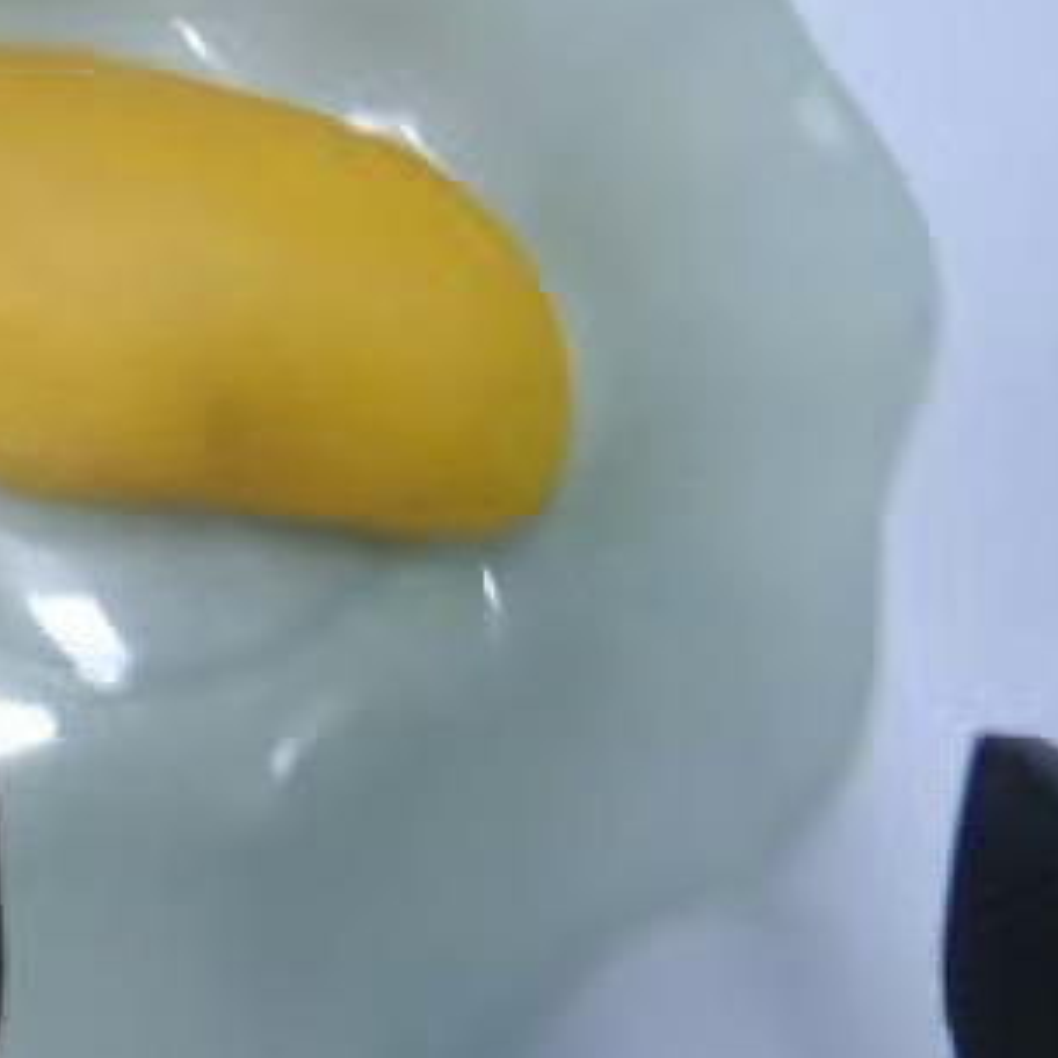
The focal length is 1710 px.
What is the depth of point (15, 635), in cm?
25.6
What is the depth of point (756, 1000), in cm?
25.4
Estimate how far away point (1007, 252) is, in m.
0.28
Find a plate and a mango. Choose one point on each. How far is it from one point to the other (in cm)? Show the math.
Plate: pixel (781, 321), depth: about 23.9 cm
Mango: pixel (165, 335), depth: about 21.5 cm
Offset in the image plane: about 8.2 cm
Depth offset = 23.9 - 21.5 = 2.4 cm
Distance = sqrt(offset in the image plane^2 + depth offset^2) = sqrt(8.2^2 + 2.4^2) = 8.5 cm
